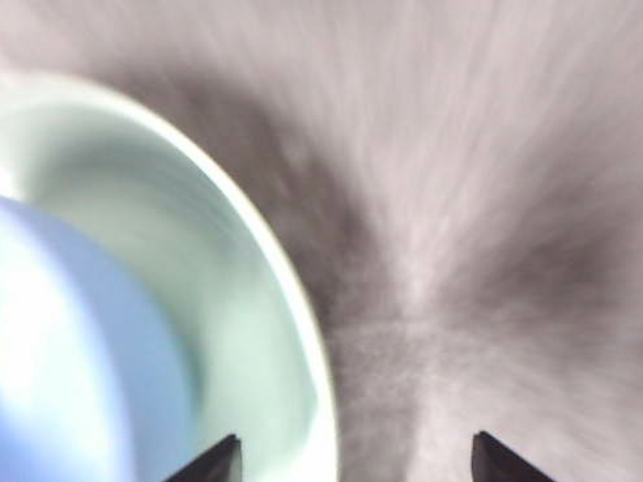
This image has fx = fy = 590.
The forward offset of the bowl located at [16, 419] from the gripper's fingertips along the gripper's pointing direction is 56 mm.
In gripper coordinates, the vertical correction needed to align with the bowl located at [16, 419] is 26 mm down.
